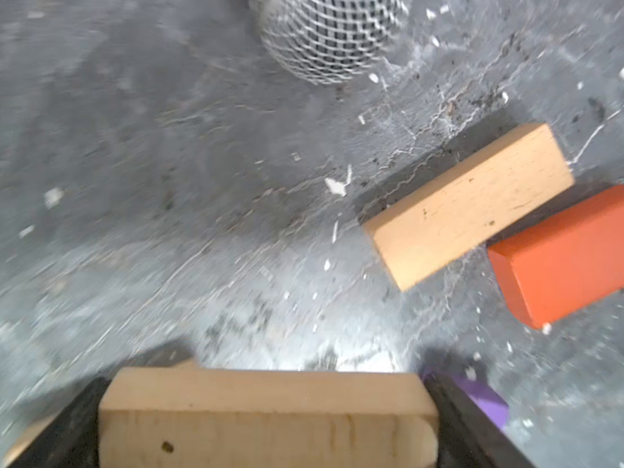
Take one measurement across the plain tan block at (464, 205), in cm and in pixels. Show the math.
True size ≈ 7.6 cm
Edge pixels: (381, 258), (559, 147)
Size in pixels = √((559 − 381)² + (258 − 147)²) = 210 px
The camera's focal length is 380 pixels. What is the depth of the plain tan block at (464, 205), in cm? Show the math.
Distance = focal length × true size / size in pixels = 380 × 7.6 / 210 = 13.8 cm
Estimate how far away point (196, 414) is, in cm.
8.1
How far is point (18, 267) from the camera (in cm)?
15.0
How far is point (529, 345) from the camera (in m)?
0.160
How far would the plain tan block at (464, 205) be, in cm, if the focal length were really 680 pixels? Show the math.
Distance = focal length × true size / size in pixels = 680 × 7.6 / 210 = 24.6 cm
